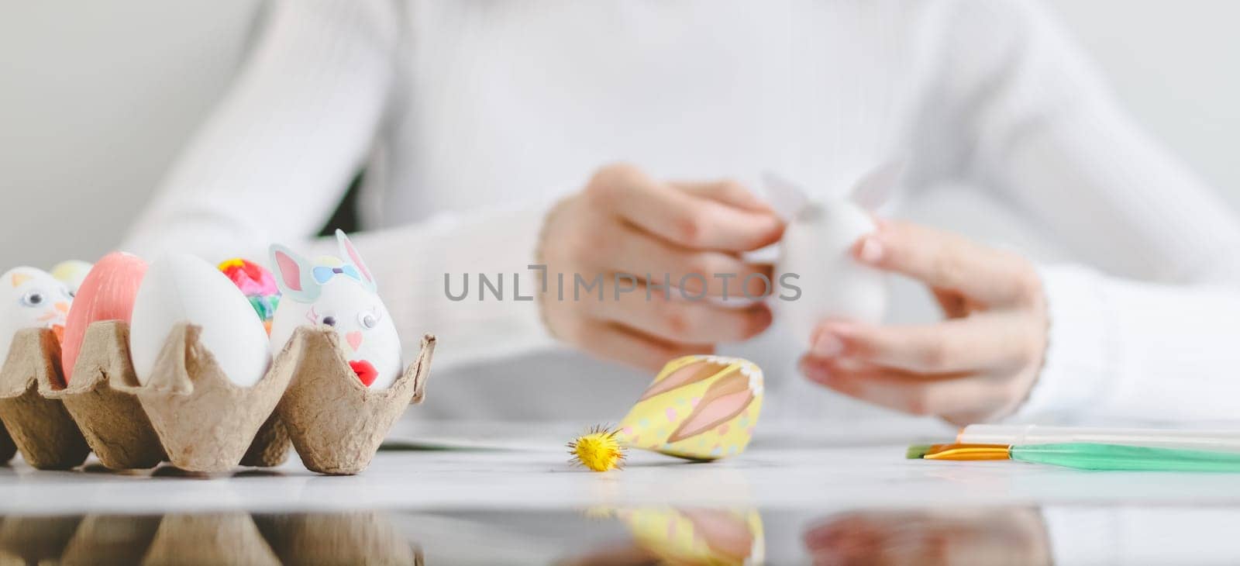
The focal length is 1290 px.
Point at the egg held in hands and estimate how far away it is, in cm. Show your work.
Location: (830, 252)
Edges: (806, 343), (837, 195)
Apparent size = √((837 − 806)² + (343 − 195)²) = 151 px
Real size ≈ 6.9 cm
Distance = focal length × real size / apparent size = 1290 × 6.9 / 151 = 58.9 cm
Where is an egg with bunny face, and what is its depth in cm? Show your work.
Location: (338, 309)
Edges: (273, 245), (400, 374)
Apparent size = √((400 − 273)² + (374 − 245)²) = 181 px
Real size ≈ 5.8 cm
Distance = focal length × real size / apparent size = 1290 × 5.8 / 181 = 41.3 cm
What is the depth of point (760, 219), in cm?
63.5
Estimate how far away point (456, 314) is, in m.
0.77
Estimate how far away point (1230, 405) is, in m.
0.80
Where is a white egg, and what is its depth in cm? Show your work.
Location: (201, 309)
Edges: (138, 288), (270, 357)
Apparent size = √((270 − 138)² + (357 − 288)²) = 149 px
Real size ≈ 4.5 cm
Distance = focal length × real size / apparent size = 1290 × 4.5 / 149 = 39.0 cm
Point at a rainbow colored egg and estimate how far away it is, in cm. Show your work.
Location: (254, 287)
Edges: (233, 258), (274, 314)
Apparent size = √((274 − 233)² + (314 − 258)²) = 69 px
Real size ≈ 2.4 cm
Distance = focal length × real size / apparent size = 1290 × 2.4 / 69 = 44.9 cm
